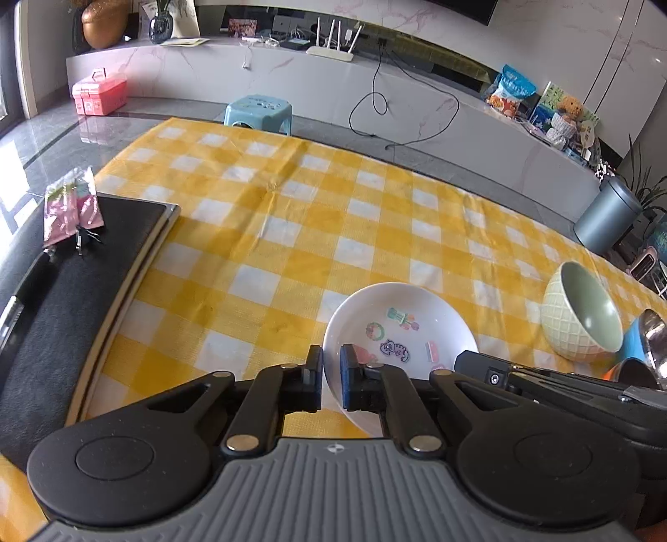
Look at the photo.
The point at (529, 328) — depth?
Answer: ~0.25 m
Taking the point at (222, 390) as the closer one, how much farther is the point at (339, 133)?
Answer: ~1.21 m
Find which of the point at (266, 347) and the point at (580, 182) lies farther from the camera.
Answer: the point at (580, 182)
